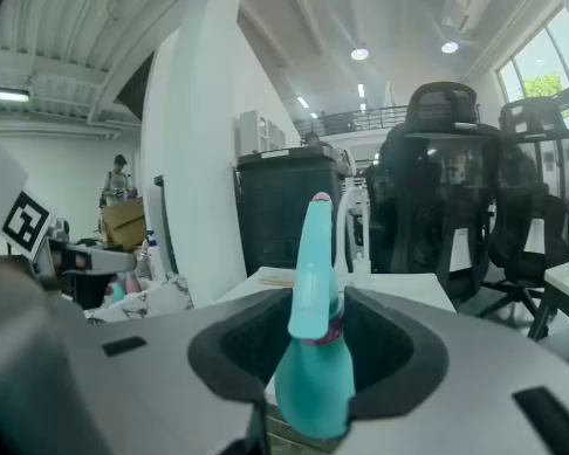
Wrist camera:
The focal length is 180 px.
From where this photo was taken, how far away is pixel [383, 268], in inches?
29.0
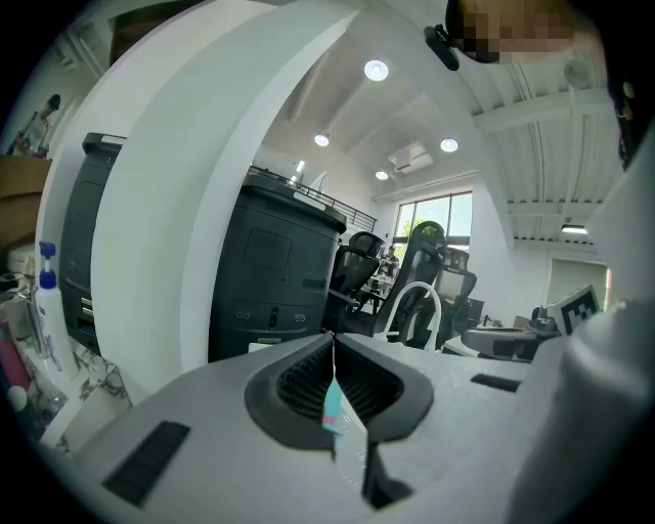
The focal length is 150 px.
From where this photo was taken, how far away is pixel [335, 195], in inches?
216.2
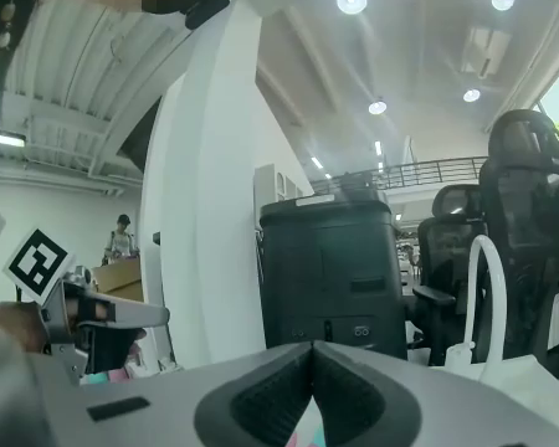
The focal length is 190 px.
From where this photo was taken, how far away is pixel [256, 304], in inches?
23.3
